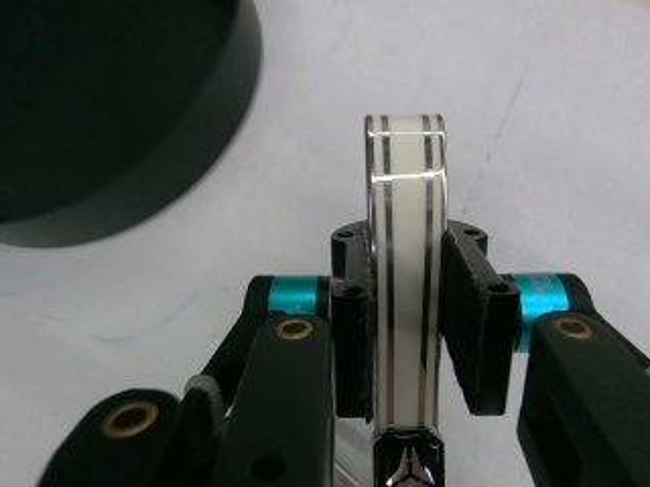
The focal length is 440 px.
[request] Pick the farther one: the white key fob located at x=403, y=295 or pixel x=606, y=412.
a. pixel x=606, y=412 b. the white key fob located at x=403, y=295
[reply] b. the white key fob located at x=403, y=295
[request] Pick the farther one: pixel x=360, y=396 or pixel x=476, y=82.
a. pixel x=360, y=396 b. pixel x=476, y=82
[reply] b. pixel x=476, y=82
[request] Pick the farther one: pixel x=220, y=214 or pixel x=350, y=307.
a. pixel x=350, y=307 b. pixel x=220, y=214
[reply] b. pixel x=220, y=214
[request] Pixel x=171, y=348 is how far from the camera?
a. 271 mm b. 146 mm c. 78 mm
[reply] b. 146 mm
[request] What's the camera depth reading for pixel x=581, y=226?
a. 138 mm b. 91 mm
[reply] a. 138 mm
